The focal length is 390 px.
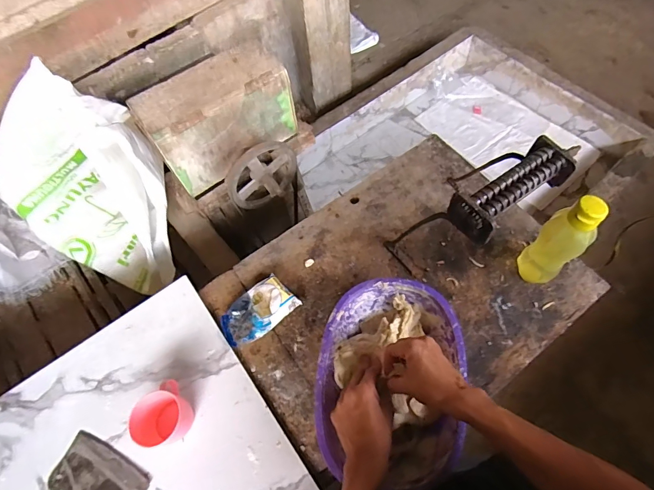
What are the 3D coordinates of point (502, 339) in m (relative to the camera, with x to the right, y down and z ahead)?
(0.303, 0.162, 0.640)

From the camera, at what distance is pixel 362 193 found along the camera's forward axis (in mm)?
810

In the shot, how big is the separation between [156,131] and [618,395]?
1755mm

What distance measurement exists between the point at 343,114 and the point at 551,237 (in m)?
1.380

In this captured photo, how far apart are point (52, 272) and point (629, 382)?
6.669ft

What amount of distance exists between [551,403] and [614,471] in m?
1.235

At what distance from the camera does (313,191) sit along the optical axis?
1853 mm

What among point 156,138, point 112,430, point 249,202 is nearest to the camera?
point 112,430

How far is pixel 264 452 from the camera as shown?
590mm

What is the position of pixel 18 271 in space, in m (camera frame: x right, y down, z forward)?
(-0.906, 0.077, 1.219)

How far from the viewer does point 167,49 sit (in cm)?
149.2

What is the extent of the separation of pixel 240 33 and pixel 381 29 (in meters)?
1.017

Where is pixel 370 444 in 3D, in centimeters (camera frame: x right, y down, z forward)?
(5.8, 25.6, 49.1)

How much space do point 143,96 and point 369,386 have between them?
0.799 meters

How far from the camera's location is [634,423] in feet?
4.325

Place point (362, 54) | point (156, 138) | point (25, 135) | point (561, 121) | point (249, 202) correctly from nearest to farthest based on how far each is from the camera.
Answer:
point (156, 138) → point (249, 202) → point (25, 135) → point (561, 121) → point (362, 54)

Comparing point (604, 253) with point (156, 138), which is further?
point (604, 253)

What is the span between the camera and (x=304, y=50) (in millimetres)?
1738

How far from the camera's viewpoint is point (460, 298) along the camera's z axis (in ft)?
2.238

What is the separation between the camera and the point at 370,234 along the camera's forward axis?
2.513 feet

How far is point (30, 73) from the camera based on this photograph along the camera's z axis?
1.177 m

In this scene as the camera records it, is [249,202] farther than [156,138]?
Yes

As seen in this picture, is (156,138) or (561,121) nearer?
(156,138)
